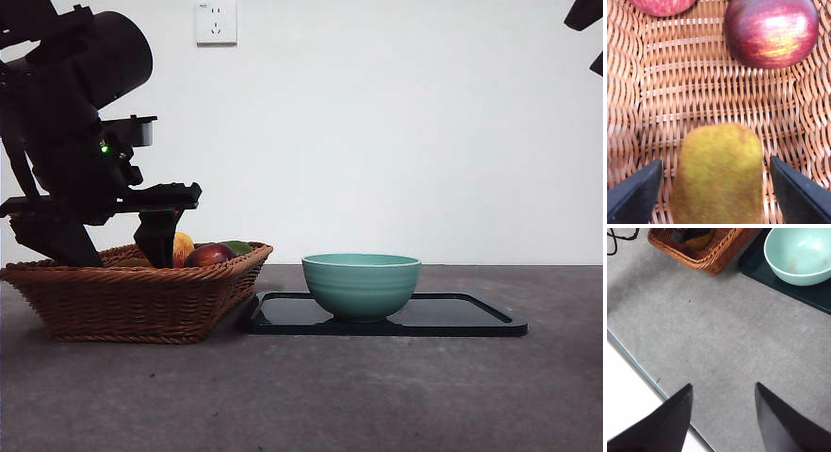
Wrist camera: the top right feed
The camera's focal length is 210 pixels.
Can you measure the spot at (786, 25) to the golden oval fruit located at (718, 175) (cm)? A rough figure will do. Around 10 cm.
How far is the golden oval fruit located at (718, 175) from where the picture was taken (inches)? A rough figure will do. Around 4 in.
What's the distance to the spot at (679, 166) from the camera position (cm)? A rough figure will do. Around 12 cm.
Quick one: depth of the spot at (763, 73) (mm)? Around 183 mm.
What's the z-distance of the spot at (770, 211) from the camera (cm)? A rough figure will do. Around 15 cm.
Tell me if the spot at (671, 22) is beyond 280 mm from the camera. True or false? False.
